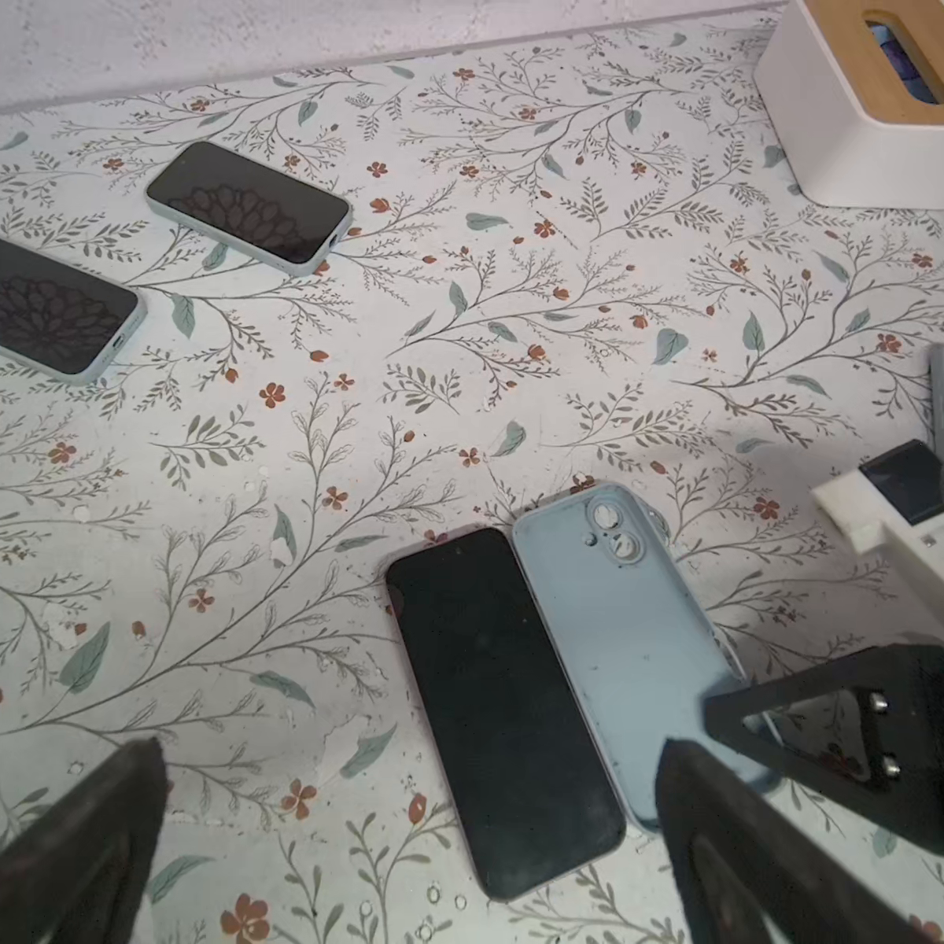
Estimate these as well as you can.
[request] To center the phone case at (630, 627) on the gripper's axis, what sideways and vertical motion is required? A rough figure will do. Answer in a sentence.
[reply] It's 0.12 m right and 0.11 m down.
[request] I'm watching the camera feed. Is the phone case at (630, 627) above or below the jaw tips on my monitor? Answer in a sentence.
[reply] In the camera image, the phone case at (630, 627) is above the jaw tips.
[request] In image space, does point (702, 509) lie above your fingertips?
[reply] Yes.
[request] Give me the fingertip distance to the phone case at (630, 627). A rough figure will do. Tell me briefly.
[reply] Close to 0.22 m.
